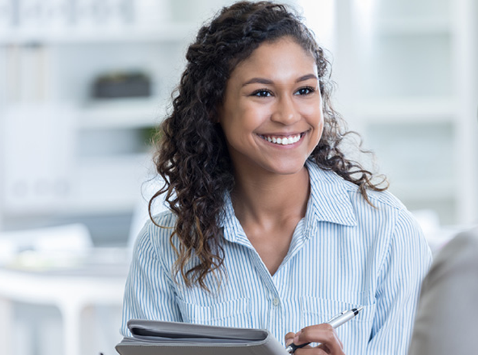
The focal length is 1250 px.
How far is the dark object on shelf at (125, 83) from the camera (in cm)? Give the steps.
Endpoints: (91, 86), (151, 83)
Physical size ≈ 34.6 cm
Size in pixels = √((151 - 91)² + (86 - 83)²) = 60 px
Distance = focal length × physical size / size in pixels = 1250 × 34.6 / 60 = 720.8 cm
